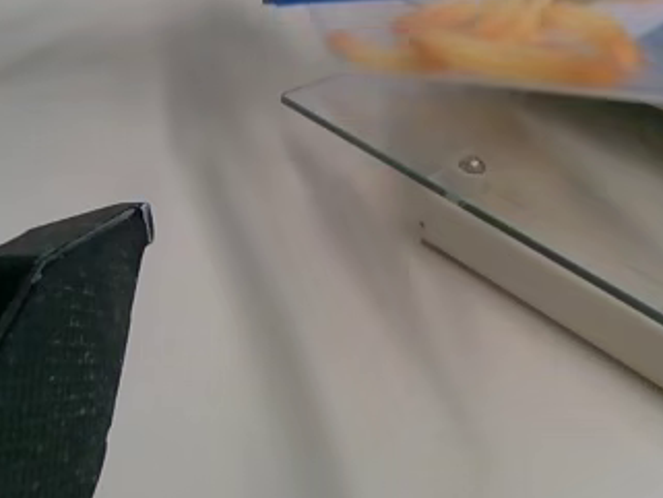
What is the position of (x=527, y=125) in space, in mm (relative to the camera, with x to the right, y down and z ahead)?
(82, -52, 333)

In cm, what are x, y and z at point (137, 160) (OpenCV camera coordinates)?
(-6.9, -3.2, 29.6)

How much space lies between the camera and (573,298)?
23.3 cm

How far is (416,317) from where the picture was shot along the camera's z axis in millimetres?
238

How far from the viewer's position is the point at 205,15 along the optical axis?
40.0 cm

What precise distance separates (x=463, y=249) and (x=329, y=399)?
2.77 inches

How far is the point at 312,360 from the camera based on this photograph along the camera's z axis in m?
0.22

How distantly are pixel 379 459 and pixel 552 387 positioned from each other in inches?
2.12

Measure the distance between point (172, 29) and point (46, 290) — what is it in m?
0.33

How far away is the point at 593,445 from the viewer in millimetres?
204

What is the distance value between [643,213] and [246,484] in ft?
0.56

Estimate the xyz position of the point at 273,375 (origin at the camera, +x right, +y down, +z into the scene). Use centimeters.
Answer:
(-1.4, 3.2, 21.7)

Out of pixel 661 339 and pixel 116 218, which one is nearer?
pixel 116 218

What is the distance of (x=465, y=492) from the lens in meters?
0.19

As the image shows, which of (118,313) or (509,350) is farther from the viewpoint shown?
(509,350)

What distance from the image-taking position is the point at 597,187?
0.30 metres

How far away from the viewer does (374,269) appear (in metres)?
0.25

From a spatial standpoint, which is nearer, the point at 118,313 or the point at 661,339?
the point at 118,313

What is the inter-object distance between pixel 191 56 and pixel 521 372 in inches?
8.50

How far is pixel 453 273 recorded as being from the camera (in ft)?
0.84
